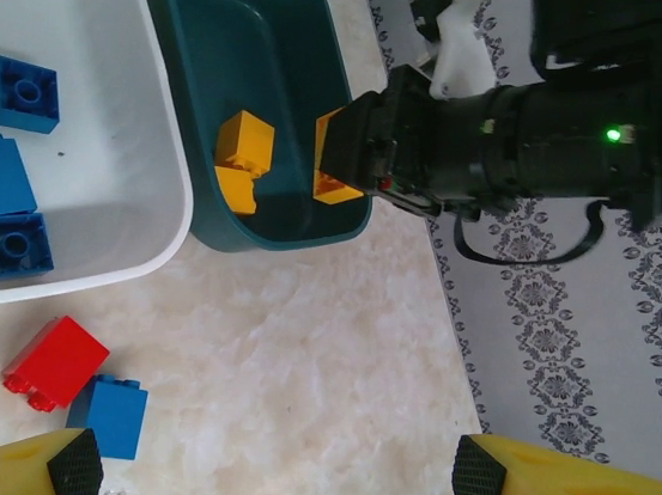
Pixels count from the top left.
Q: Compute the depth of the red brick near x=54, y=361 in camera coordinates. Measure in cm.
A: 24.1 centimeters.
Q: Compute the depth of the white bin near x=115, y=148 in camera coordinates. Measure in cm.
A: 31.0 centimeters.
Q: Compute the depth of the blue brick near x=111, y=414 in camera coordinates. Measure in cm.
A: 25.6 centimeters.
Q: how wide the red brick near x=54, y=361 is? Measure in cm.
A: 3.5 centimeters.
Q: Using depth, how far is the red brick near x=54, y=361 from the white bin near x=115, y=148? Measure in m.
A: 0.147 meters.
